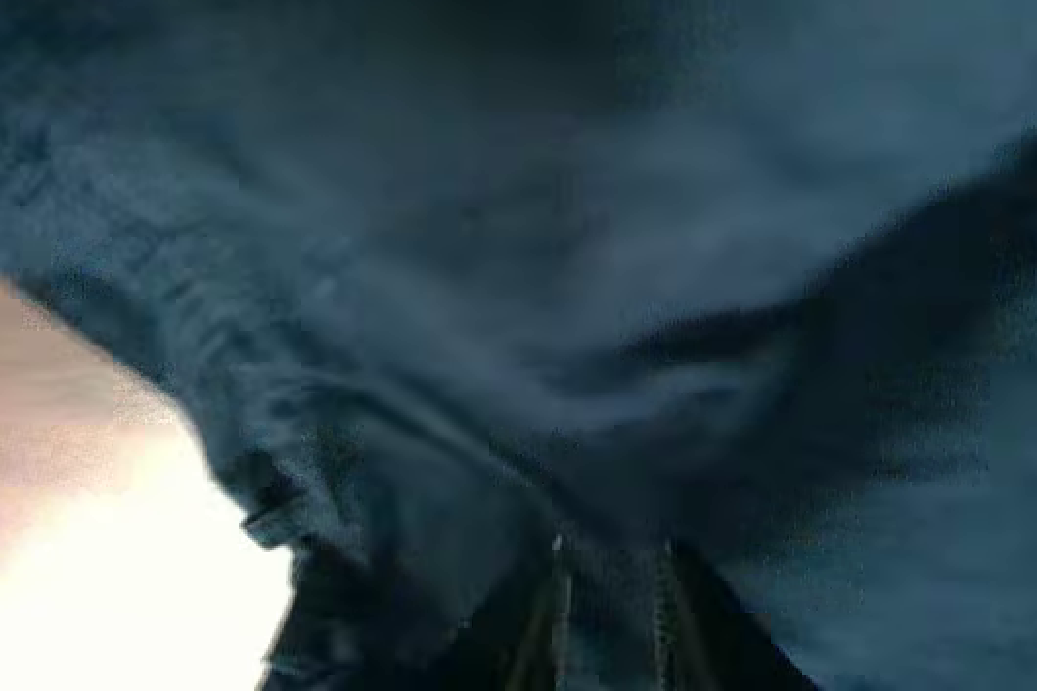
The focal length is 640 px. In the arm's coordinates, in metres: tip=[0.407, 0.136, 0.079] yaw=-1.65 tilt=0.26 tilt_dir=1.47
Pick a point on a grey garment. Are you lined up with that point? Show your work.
Grey garment: at (621, 267)
Spot straight below the gripper: (689, 351)
Gap right in the image ≈ -0.020 m
Gap up in the image ≈ 0.021 m
Image right, in the arm's axes = (cos(yaw), sin(yaw)) = (cos(-1.65), sin(-1.65)) = (-0.079, -0.997)
Image up, in the arm's axes = (-sin(yaw), cos(yaw)) = (0.997, -0.079)
Move = gap right × image right + gap up × image up = -0.020 × (-0.079, -0.997) + 0.021 × (0.997, -0.079) = (0.023, 0.018) m
New position = tip + move = (0.407, 0.136) + (0.023, 0.018) = (0.430, 0.154) m
Distance to move = √(0.023² + 0.018²) = 0.029 m
Lined up (within 0.02 m)? 0.029 ≥ 0.02, so no
